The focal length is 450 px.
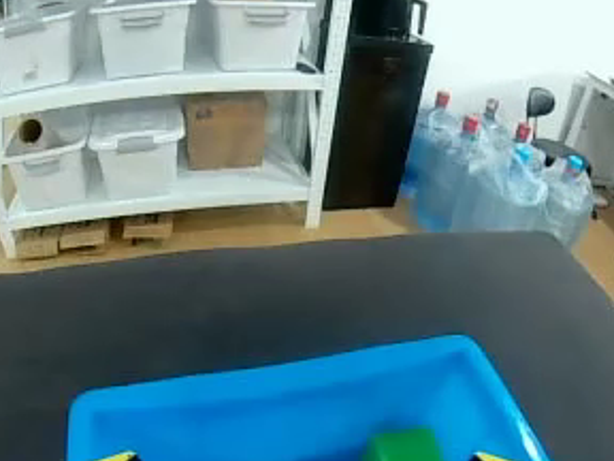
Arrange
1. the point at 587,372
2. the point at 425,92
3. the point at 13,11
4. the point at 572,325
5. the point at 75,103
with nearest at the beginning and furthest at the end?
the point at 587,372 < the point at 572,325 < the point at 75,103 < the point at 13,11 < the point at 425,92

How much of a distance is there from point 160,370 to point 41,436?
3.20 inches

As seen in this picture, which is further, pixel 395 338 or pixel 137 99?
pixel 137 99

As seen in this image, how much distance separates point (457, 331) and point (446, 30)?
174.4 cm

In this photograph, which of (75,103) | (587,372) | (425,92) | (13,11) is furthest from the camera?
(425,92)

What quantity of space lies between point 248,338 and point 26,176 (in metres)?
1.312

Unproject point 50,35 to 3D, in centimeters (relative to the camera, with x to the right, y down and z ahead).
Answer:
(-72.2, -58.7, 105.1)

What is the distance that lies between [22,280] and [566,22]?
2.289m

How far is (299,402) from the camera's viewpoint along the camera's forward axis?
6.61 inches

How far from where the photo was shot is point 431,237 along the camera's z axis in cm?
38.4

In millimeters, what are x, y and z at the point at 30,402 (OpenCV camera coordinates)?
(-160, 91, 209)

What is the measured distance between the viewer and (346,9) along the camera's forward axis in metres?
1.224

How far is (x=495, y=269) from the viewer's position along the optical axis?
35.6cm

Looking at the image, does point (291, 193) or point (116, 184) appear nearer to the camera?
point (116, 184)

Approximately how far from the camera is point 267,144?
174.9 centimetres

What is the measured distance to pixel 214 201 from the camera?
4.867 feet

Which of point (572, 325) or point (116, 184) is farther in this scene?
point (116, 184)

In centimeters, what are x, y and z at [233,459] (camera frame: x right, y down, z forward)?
(-3.3, 9.9, 17.7)

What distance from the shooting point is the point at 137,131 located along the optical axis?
1.324 metres

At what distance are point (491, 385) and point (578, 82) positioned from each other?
234.0 centimetres

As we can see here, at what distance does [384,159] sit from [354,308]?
142.0cm

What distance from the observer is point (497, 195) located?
4.404 feet

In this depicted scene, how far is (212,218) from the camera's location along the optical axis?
63.42 inches
